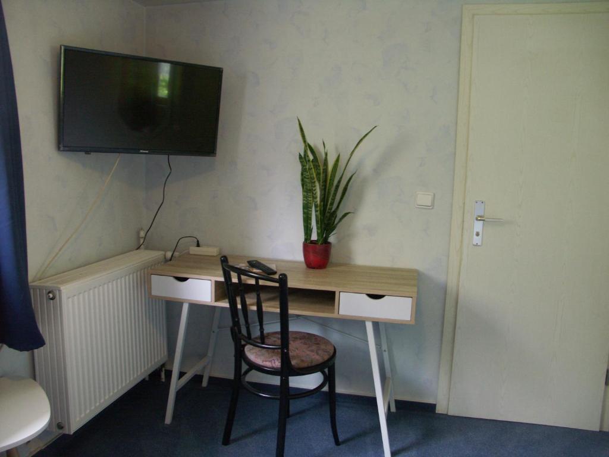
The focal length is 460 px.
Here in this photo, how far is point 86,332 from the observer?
205 cm

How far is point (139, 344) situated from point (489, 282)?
1.86 m

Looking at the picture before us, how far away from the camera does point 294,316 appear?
261 cm

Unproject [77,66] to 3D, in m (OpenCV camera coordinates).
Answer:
(-0.96, -0.68, 1.96)

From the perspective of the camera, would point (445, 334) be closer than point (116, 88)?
No

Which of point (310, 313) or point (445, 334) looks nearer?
point (310, 313)

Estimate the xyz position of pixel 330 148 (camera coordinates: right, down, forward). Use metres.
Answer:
(0.14, -0.42, 2.46)

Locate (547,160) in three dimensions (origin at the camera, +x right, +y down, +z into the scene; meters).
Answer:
(1.19, -0.33, 2.27)

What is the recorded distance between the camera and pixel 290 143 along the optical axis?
8.20ft

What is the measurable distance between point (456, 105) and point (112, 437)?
2.33 meters

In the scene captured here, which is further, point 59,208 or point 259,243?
point 259,243

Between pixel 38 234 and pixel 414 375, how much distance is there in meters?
1.99

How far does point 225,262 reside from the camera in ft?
6.48

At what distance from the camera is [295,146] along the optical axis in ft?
8.19

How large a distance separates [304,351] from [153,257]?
1004mm

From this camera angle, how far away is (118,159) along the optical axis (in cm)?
246

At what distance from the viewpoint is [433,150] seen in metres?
2.37

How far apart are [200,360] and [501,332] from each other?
166cm

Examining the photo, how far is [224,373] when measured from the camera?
2.77 meters

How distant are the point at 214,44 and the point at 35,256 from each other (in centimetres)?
140

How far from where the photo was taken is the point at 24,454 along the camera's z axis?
1982 mm
